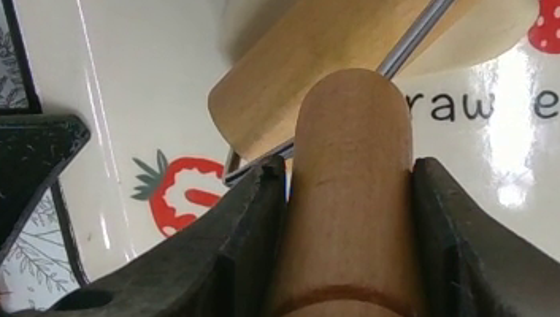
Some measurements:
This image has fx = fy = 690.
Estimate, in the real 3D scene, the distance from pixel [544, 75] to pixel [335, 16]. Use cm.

8.3 cm

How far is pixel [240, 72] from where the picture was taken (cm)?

23.7 cm

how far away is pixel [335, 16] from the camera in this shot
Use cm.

21.6 cm

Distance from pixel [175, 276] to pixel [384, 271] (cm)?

3.7 cm

